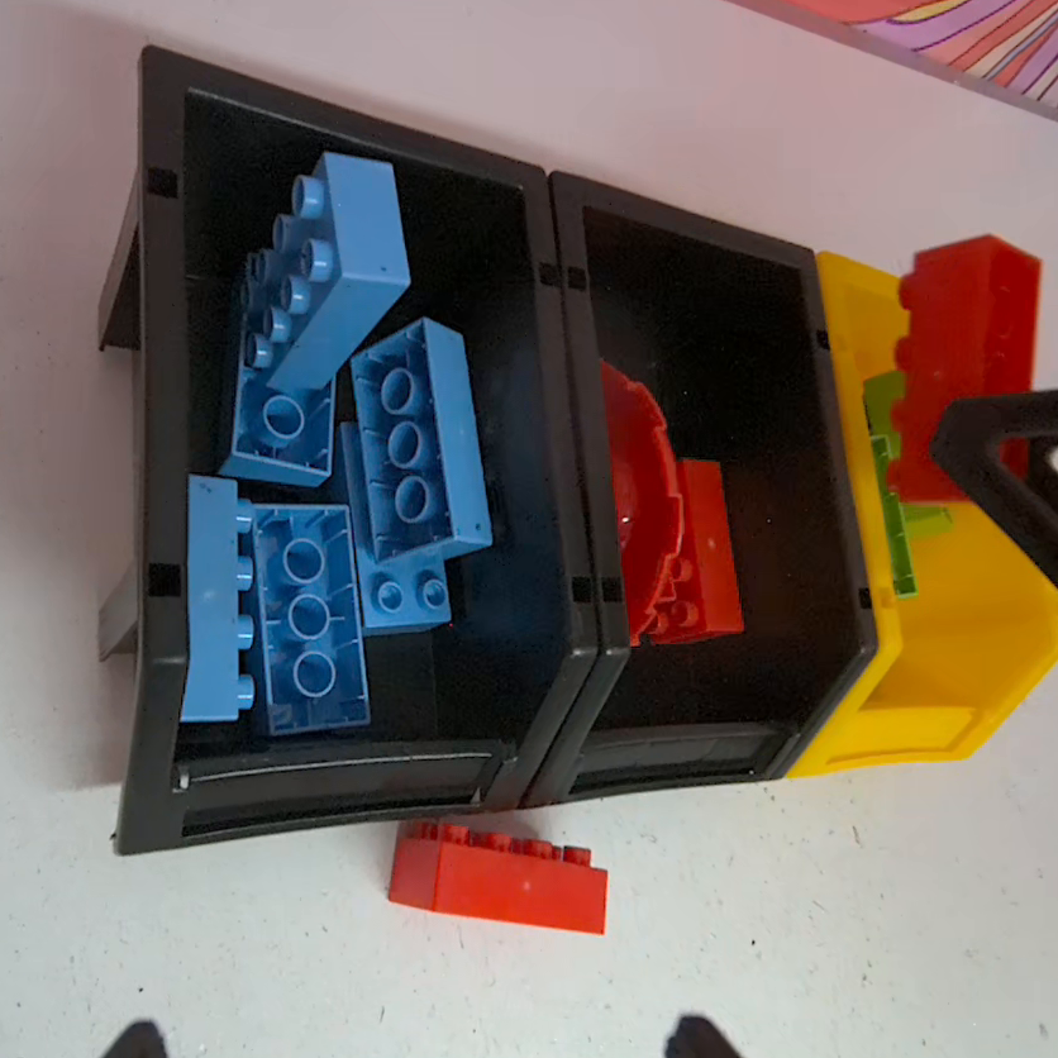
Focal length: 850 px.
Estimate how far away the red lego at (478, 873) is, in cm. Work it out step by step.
Real size ~ 7.1 cm
Opposite edges: (395, 860), (606, 895)
Size in pixels = sqrt((606 - 395)**2 + (895 - 860)**2) = 214 px
Distance = focal length * real size / size in pixels = 850 * 7.1 / 214 = 28.2 cm
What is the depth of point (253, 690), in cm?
23.4
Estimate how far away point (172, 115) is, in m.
0.206
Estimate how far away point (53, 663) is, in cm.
24.2
